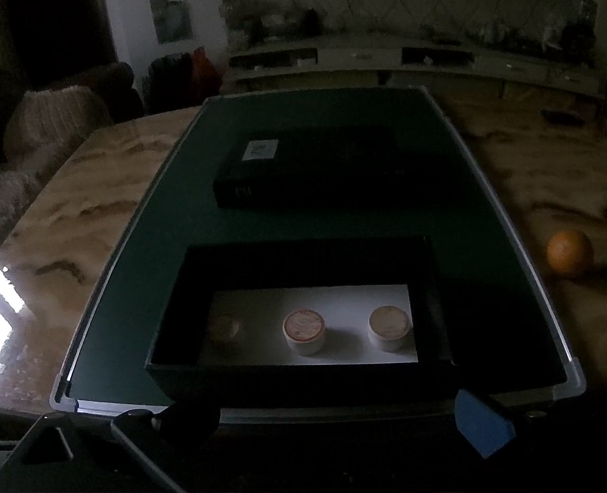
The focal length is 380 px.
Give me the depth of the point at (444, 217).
I'd estimate 50.3 cm.
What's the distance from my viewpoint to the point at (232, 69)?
Its depth is about 205.2 cm.
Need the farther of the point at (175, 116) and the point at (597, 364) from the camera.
It's the point at (175, 116).
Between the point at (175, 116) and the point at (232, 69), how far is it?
My estimate is 131.9 cm.
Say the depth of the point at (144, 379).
Roughly 35.7 cm from the viewpoint.
